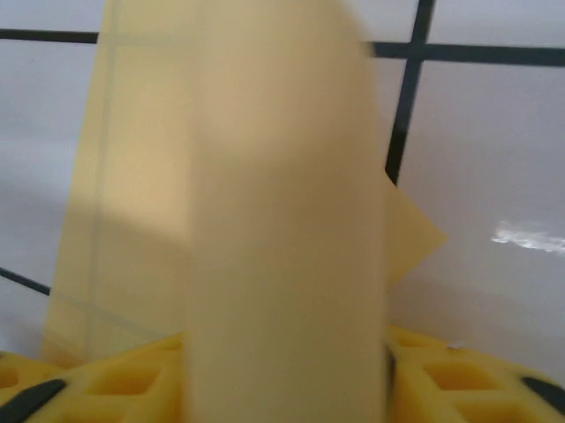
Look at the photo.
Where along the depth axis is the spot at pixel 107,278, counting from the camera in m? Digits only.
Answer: 0.13
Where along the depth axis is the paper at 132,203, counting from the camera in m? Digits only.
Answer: 0.12
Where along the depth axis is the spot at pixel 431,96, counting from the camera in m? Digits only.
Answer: 0.08
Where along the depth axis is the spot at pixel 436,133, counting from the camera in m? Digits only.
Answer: 0.08
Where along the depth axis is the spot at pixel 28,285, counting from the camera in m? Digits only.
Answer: 0.15
